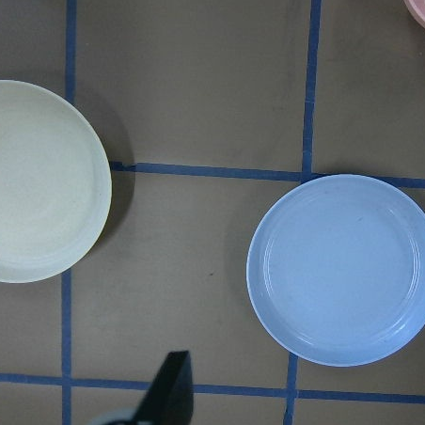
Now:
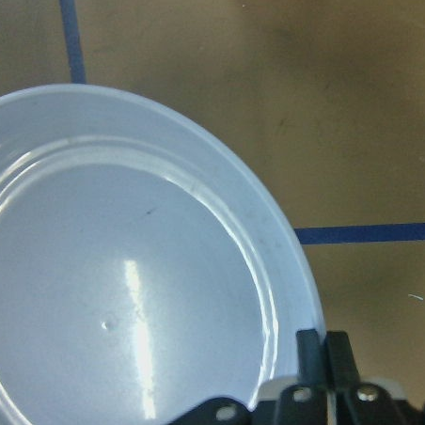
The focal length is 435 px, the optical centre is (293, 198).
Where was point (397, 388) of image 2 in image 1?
on the gripper
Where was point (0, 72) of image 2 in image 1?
[258, 56]
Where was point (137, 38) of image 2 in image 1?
[356, 56]
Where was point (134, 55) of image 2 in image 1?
[352, 66]
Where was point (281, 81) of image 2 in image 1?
out of view
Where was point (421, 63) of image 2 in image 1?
out of view
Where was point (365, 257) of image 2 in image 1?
out of view
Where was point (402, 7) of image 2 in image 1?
out of view
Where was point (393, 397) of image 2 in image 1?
on the gripper
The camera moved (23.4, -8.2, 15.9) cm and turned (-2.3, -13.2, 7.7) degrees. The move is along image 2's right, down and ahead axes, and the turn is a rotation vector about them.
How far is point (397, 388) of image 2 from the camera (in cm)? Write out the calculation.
Same point in image 1: it moves with the camera, so can't triangulate
Estimated depth ≈ 12.1 cm
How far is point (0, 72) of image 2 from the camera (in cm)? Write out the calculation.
Same point in image 1: (258, 56)
Lens distortion: small
With the camera's turn undone = (258, 56) rotated by (2.3, 13.2, -7.7) degrees = (338, 35)
Shift in x = 338 − 0 = 338 px
Pixels from centre = 338 − 293 = 45 px
Depth = (focal length × move right − pixels from centre × move ahead) / shift = (435 × 23.4 − 45 × 15.9) / 338 = (10179 − 715.5) / 338 = 9463.5 / 338 = 28.0 cm
